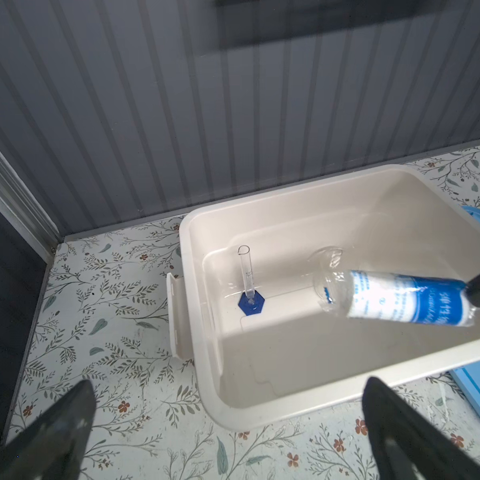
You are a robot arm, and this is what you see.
Input: Along the image's horizontal axis, which side of the jaws does the white tub at x=289, y=361 fall on?
Options: right | left
Output: right
Input: Would carrying the white tub at x=289, y=361 to the white blue-labelled bottle at x=356, y=294 move it farther from the camera or closer to the camera?
Options: farther | closer
Output: closer
Input: Which sideways direction is away from the white blue-labelled bottle at x=356, y=294 for the gripper, left or right?
Options: left | right
Output: left
